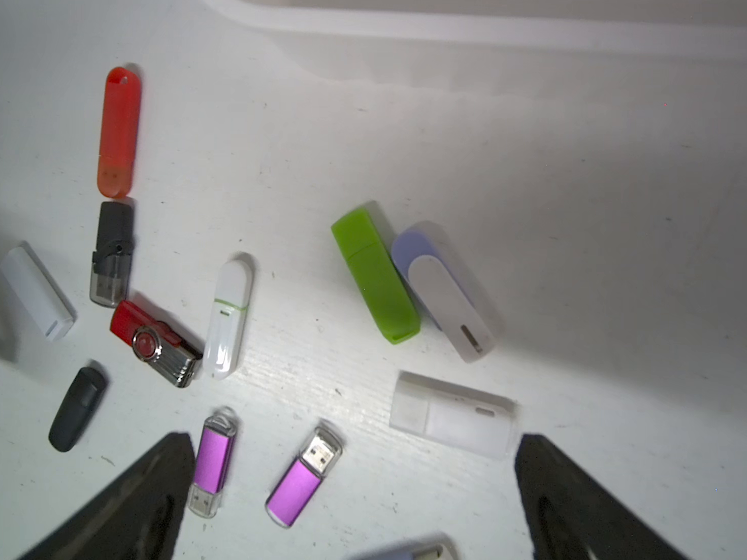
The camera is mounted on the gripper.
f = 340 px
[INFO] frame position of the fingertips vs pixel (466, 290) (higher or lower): lower
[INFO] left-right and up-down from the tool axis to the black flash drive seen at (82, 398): left by 5.9 in, down by 2.5 in
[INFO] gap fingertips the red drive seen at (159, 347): 4.9 in
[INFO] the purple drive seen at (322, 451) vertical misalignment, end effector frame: down by 2.5 in
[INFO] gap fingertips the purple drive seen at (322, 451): 3.1 in
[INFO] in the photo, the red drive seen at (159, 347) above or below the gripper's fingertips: above
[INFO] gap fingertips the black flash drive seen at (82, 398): 7.1 in
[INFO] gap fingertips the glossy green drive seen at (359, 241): 3.2 in
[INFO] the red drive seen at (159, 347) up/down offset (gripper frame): down by 1.1 in
